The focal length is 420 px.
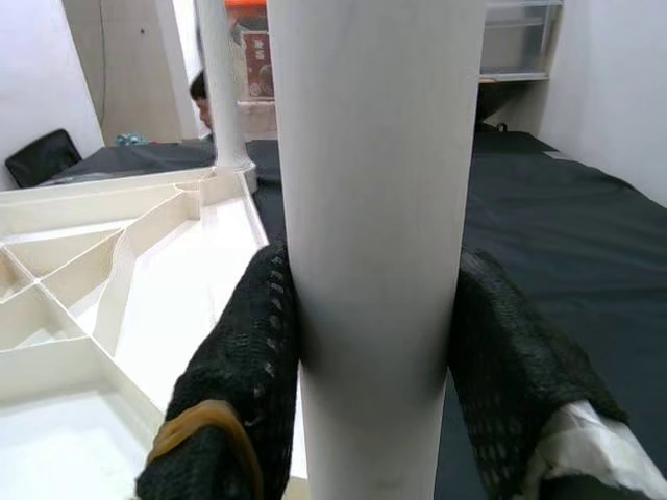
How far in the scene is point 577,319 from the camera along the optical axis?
0.318 meters

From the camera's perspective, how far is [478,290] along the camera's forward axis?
0.247 ft

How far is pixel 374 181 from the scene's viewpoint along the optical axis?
0.064 m

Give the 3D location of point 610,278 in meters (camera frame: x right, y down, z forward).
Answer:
(0.245, 0.030, 0.371)

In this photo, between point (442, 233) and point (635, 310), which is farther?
point (635, 310)

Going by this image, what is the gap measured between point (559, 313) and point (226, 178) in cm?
38.7

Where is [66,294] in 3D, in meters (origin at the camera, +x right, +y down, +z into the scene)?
(-0.207, 0.038, 0.325)

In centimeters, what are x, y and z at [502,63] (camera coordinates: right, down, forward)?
(34.3, -36.9, 85.0)

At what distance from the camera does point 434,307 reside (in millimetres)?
75

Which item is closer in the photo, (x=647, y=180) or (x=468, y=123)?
(x=468, y=123)

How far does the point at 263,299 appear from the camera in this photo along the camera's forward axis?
0.073 meters

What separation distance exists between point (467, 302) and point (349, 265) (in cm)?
2.5

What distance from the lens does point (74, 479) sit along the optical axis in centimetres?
19.0

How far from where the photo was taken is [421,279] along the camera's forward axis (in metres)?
0.071

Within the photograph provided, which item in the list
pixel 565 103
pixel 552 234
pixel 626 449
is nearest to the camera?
pixel 626 449

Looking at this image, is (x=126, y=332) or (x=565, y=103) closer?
(x=126, y=332)

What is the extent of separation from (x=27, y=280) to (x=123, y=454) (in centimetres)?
19.9

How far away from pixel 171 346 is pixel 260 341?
0.238m

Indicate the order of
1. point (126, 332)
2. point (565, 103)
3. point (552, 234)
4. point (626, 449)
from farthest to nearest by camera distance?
point (565, 103), point (552, 234), point (126, 332), point (626, 449)

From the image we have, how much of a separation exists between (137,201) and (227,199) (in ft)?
0.339

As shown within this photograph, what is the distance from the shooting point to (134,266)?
1.226ft

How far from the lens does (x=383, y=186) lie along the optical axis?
0.064 m

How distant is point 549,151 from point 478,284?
31.48 inches
